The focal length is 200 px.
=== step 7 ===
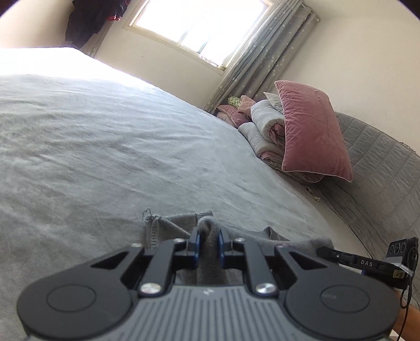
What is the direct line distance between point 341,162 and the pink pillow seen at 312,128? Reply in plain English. Around 9.0 inches.
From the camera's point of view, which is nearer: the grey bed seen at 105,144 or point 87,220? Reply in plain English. Point 87,220 is closer.
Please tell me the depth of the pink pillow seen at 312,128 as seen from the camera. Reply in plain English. The camera is 33.3 inches from the pink pillow seen at 312,128.
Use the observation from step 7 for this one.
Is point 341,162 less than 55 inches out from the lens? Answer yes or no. yes
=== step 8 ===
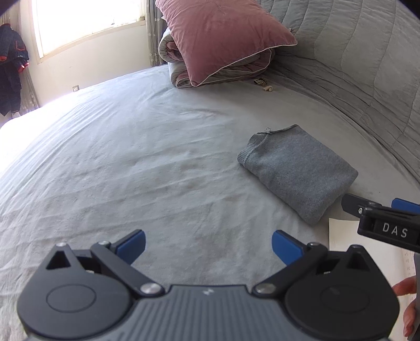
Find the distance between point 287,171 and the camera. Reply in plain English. Its depth is about 12.5 inches.
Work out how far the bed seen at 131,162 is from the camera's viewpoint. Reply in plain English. The bed seen at 131,162 sits about 16.2 inches away.
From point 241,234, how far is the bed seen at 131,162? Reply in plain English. About 11.2 inches.
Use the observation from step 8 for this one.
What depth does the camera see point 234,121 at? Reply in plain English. Point 234,121 sits about 19.7 inches away.
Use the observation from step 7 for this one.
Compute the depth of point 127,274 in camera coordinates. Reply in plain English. Looks like 2.8 inches.
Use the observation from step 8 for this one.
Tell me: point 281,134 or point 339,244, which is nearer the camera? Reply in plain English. The nearer one is point 339,244.
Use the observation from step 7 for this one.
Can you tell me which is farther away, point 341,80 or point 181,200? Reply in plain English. The farther one is point 341,80.
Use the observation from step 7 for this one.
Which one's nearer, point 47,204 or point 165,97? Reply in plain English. Point 47,204 sits closer.
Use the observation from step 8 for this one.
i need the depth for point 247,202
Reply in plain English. It's roughly 12.6 inches from the lens.
